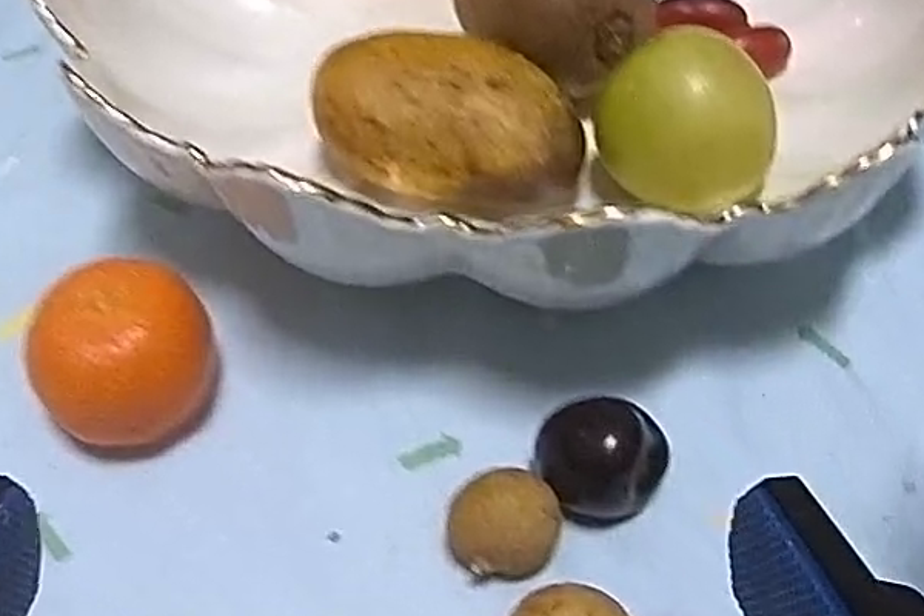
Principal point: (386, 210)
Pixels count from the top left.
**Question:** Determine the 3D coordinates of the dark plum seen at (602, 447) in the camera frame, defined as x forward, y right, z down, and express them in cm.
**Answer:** (18.1, 4.4, 4.4)

